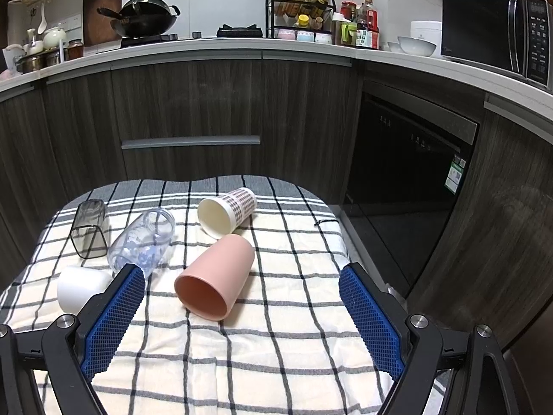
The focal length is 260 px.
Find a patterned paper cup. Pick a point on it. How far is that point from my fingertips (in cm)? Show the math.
Where the fingertips would meet: at (244, 266), depth ≈ 12.9 cm
Patterned paper cup: at (227, 211), depth ≈ 41.1 cm
Ahead = object depth - fingertip depth = 41.1 - 12.9 = 28.2 cm
Right of the fingertips ≈ -2.4 cm
Down from the fingertips ≈ -0.9 cm
Straight-line distance = √(ahead² + right² + down²) = √(28.2² + (-2.4)² + (-0.9)²) = 28.3 cm
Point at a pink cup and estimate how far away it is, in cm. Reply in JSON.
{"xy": [215, 276], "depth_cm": 28.3}
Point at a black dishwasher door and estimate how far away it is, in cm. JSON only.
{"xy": [404, 174], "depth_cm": 69.2}
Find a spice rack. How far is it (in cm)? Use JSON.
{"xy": [300, 7], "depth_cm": 110.8}
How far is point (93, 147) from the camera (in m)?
1.038
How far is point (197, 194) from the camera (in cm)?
56.9
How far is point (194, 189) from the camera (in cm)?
58.9
